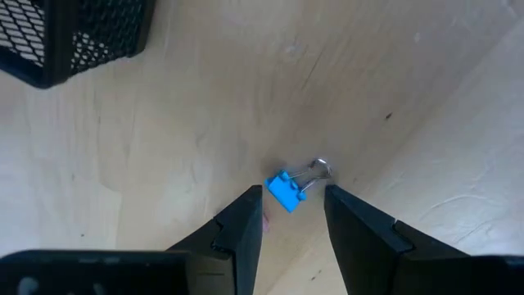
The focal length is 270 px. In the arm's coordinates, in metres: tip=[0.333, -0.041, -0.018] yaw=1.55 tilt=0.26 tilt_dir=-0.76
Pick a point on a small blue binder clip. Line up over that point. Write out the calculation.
Small blue binder clip: at (286, 191)
Spot straight below the gripper: (288, 196)
Offset right in the image ≈ -0.001 m
Offset up in the image ≈ 0.007 m
Image right, in the arm's axes = (cos(yaw), sin(yaw)) = (cos(1.55), sin(1.55)) = (0.021, 1.000)
Image up, in the arm's axes = (-sin(yaw), cos(yaw)) = (-1.000, 0.021)
Move = offset right * image right + offset up * image up = -0.001 * (0.021, 1.000) + 0.007 * (-1.000, 0.021) = (-0.007, -0.001) m
New position = tip + move = (0.333, -0.041) + (-0.007, -0.001) = (0.326, -0.042) m
Distance to move = sqrt((-0.007)^2 + (-0.001)^2) = 0.007 m
Already lined up (within 0.02 m)? 0.007 < 0.02, so yes
